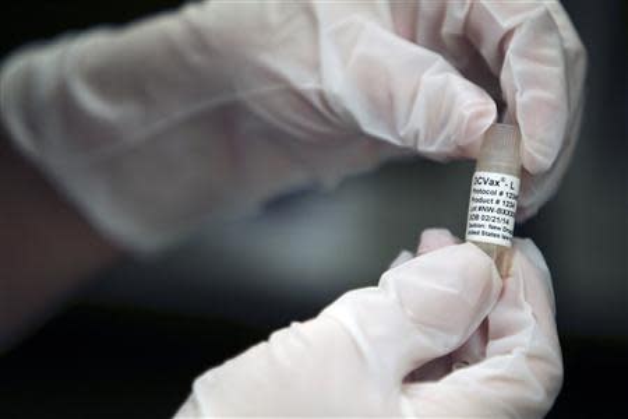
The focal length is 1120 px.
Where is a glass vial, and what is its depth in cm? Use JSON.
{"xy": [496, 194], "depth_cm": 33.5}
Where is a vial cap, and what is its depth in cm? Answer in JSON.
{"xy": [501, 145], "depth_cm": 34.3}
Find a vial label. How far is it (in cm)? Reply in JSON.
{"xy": [493, 208], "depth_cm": 33.4}
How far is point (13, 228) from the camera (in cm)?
48.8
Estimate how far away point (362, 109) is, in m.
0.390
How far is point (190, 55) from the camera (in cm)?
45.1
